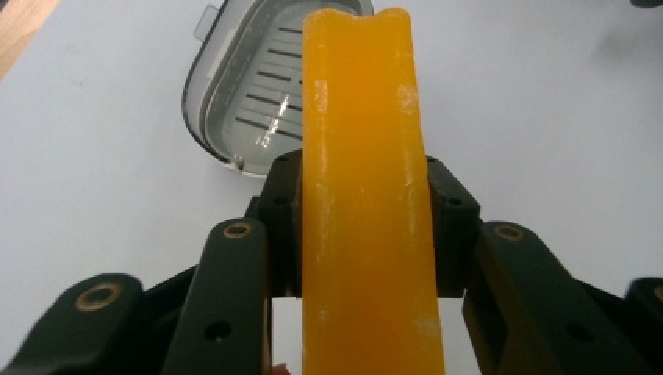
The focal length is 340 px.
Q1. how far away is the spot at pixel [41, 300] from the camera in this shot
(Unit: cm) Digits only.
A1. 22.2

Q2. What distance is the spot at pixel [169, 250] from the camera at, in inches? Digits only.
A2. 8.8

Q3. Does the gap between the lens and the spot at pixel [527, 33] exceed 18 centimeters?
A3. Yes.

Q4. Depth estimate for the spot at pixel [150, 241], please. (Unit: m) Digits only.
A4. 0.226

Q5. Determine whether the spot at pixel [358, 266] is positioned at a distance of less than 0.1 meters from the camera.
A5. Yes.

